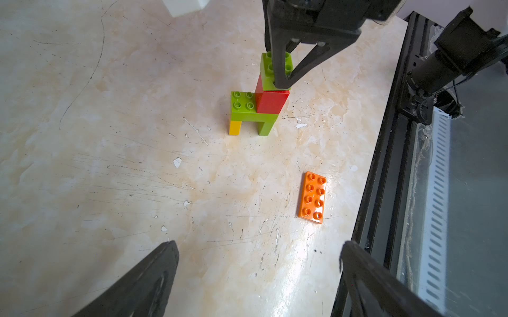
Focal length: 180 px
[INFO] gripper translation to the giraffe at (x=257, y=108): right by 0.1 inches, up by 1.3 inches, forward by 6.3 inches
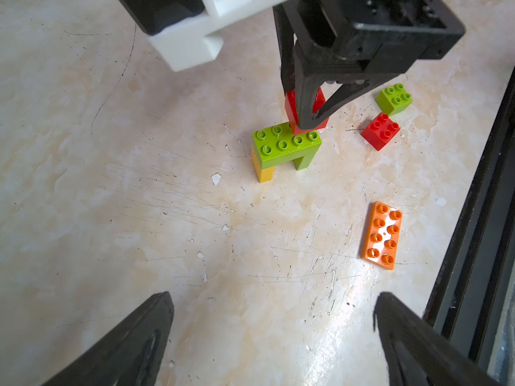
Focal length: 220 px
[INFO] gripper translation to the loose red brick at (x=381, y=130): right by 5.5 inches, up by 0.7 inches, forward by 8.3 inches
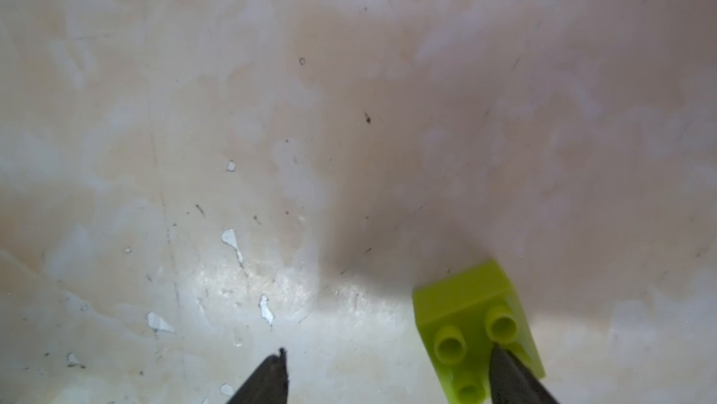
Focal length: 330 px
[INFO] gripper translation to the loose lime green lego brick at (x=477, y=333): right by 1.1 inches, up by 0.2 inches, forward by 0.3 inches
